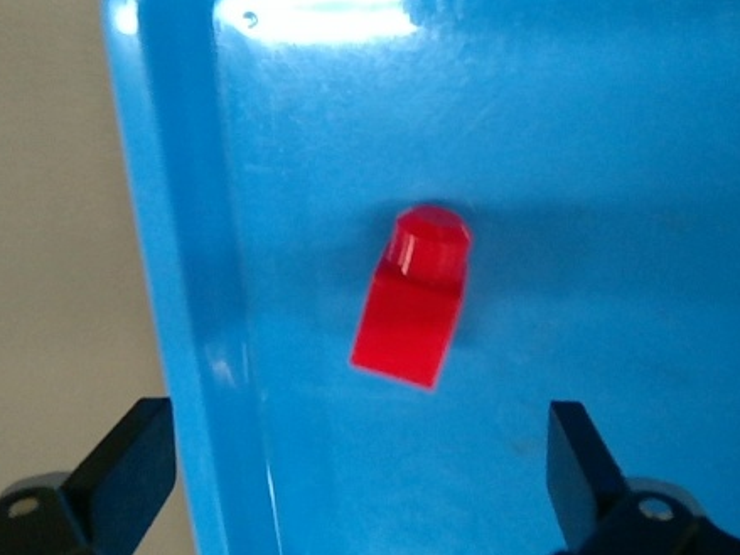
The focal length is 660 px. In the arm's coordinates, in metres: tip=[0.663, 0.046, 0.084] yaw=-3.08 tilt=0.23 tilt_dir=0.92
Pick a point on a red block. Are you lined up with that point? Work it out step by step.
Red block: pixel (413, 297)
Where the gripper would land: (394, 339)
Offset right in the image ≈ 0.006 m
Offset up in the image ≈ 0.015 m
Image right, in the arm's axes = (cos(yaw), sin(yaw)) = (cos(-3.08), sin(-3.08)) = (-0.998, -0.062)
Image up, in the arm's axes = (-sin(yaw), cos(yaw)) = (0.062, -0.998)
Move = offset right × image right + offset up × image up = 0.006 × (-0.998, -0.062) + 0.015 × (0.062, -0.998) = (-0.005, -0.015) m
New position = tip + move = (0.663, 0.046) + (-0.005, -0.015) = (0.658, 0.031) m
Distance to move = √((-0.005)² + (-0.015)²) = 0.016 m
Lined up (within 0.02 m)? 0.016 < 0.02, so yes
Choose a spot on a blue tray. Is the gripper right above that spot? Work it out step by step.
Blue tray: pixel (169, 206)
Where the gripper would land: (394, 339)
Offset right in the image ≈ -0.079 m
Offset up in the image ≈ 0.043 m
Image right, in the arm's axes = (cos(yaw), sin(yaw)) = (cos(-3.08), sin(-3.08)) = (-0.998, -0.062)
Image up, in the arm's axes = (-sin(yaw), cos(yaw)) = (0.062, -0.998)
Move = offset right × image right + offset up × image up = -0.079 × (-0.998, -0.062) + 0.043 × (0.062, -0.998) = (0.082, -0.038) m
New position = tip + move = (0.663, 0.046) + (0.082, -0.038) = (0.745, 0.008) m
Distance to move = √(0.082² + (-0.038)²) = 0.090 m
Lined up (within 0.02 m)? 0.090 ≥ 0.02, so no
